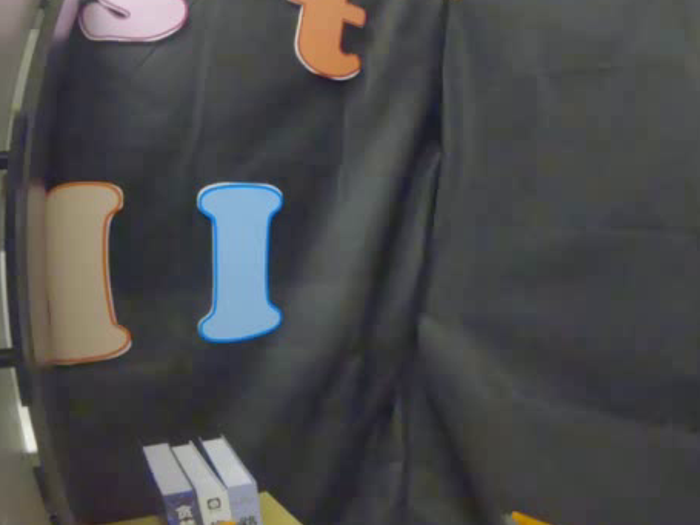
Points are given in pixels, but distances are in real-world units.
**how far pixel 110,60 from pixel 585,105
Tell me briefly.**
Roughly 79.5 centimetres in a straight line.

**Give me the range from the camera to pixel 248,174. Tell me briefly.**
81.9 centimetres or so.

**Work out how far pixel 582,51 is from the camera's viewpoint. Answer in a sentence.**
The depth is 73.8 centimetres.

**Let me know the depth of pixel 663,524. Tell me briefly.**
Looks like 57.2 centimetres.

